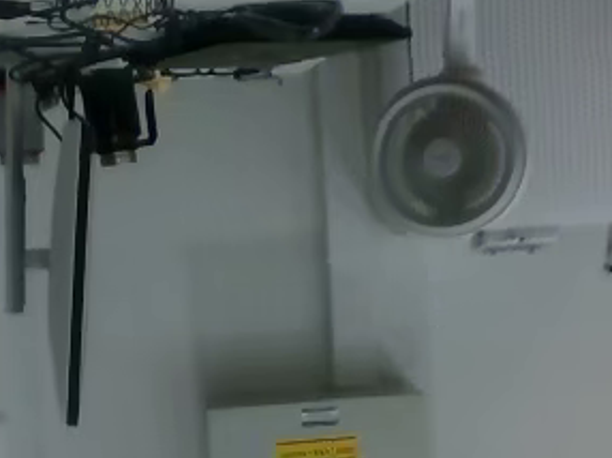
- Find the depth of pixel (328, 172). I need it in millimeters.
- 2520 millimeters, roughly.
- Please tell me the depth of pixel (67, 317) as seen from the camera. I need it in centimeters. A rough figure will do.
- 158 centimeters or so.
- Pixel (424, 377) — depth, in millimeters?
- Looks like 2561 millimeters.
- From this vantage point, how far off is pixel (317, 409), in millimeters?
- It's roughly 2495 millimeters from the lens.
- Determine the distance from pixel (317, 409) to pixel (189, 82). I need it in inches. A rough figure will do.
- Straight line: 26 inches.
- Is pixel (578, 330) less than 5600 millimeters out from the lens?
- yes
